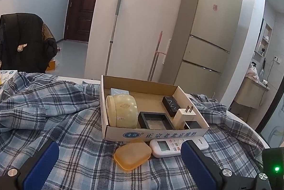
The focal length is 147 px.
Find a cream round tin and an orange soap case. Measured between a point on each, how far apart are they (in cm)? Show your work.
Cream round tin: pixel (121, 110), depth ≈ 23.7 cm
Orange soap case: pixel (132, 156), depth ≈ 21.7 cm
Difference across the image ≈ 7.2 cm
Depth difference = 23.7 - 21.7 = 2.0 cm
Total distance = √(difference across the image² + depth difference²) = √(7.2² + 2.0²) = 7.5 cm
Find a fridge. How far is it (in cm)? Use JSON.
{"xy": [209, 25], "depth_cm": 103.0}
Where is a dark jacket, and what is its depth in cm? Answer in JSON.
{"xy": [22, 42], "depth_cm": 106.6}
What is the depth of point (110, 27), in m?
1.514
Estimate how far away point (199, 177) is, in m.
0.072
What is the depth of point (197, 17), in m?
1.015
